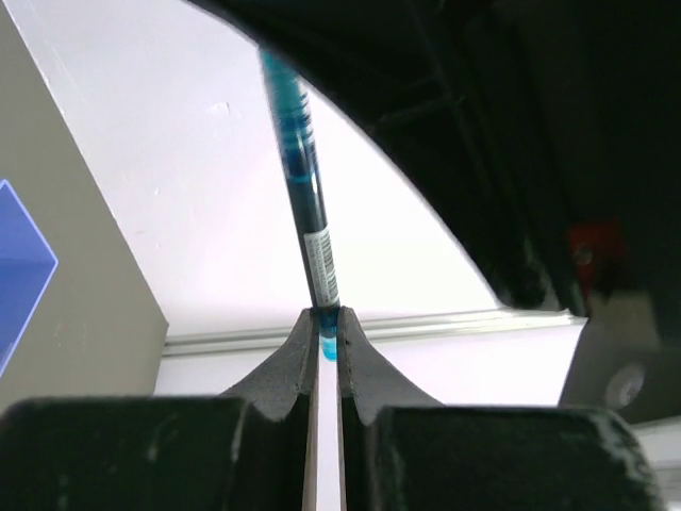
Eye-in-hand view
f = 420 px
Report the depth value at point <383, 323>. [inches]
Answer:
It's about 30.3in away.
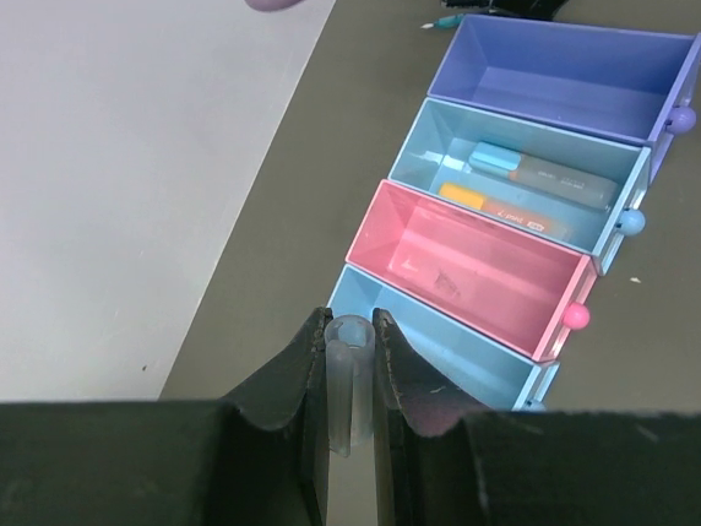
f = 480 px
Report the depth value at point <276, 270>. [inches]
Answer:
It's about 20.6in away.
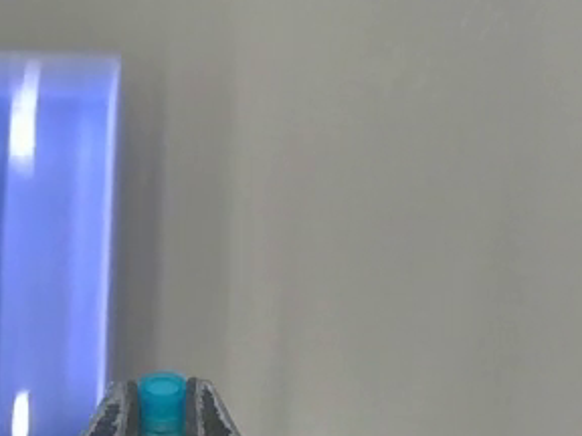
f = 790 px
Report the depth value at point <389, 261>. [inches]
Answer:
It's about 14.8in away.
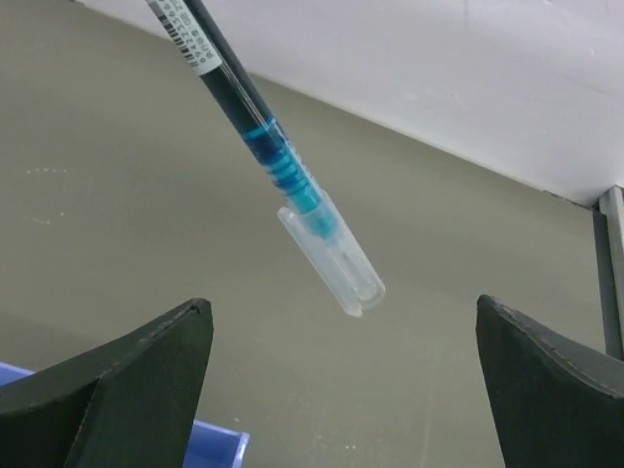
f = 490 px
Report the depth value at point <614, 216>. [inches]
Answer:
It's about 23.0in away.
